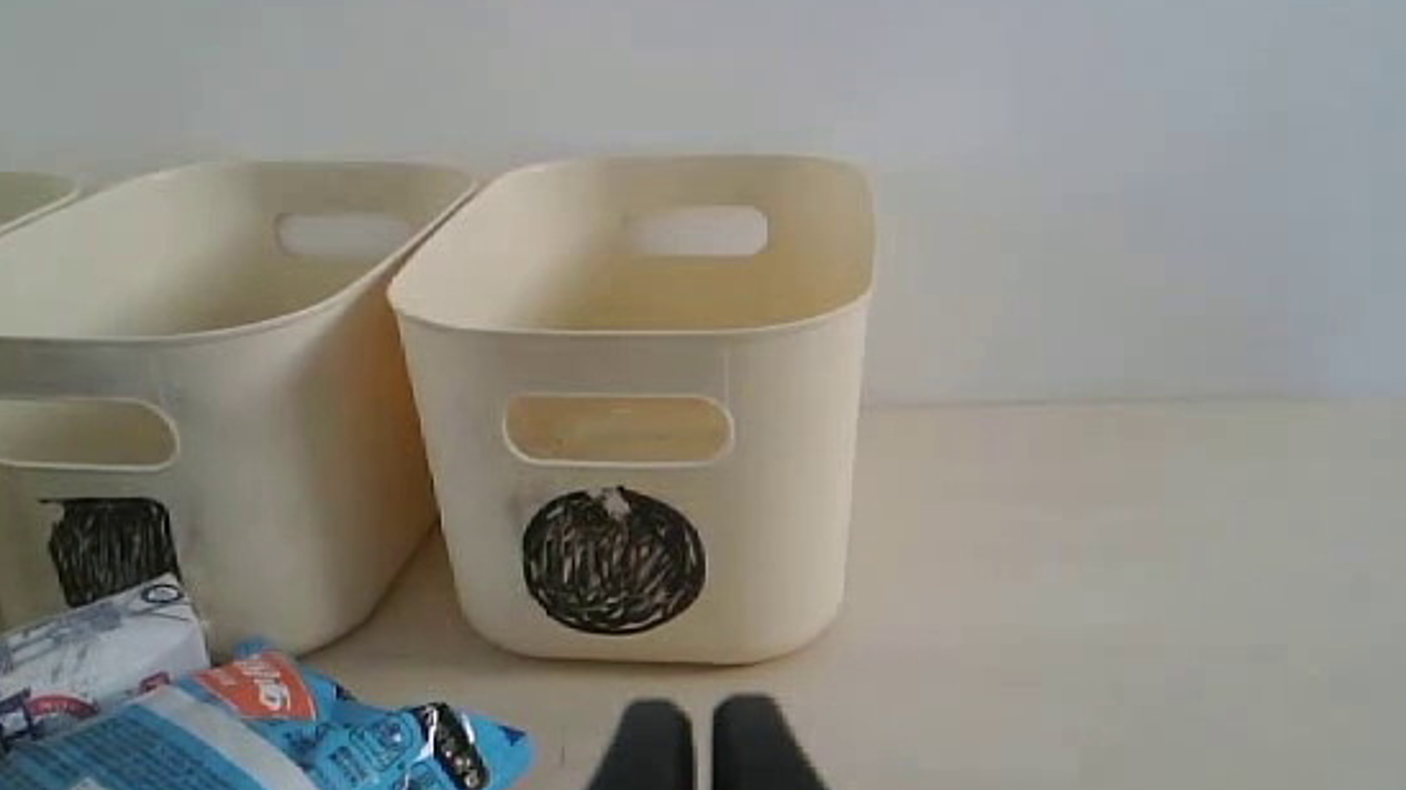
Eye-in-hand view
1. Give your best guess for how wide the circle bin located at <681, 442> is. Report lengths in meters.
0.157
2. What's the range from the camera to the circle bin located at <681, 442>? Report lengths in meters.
0.637
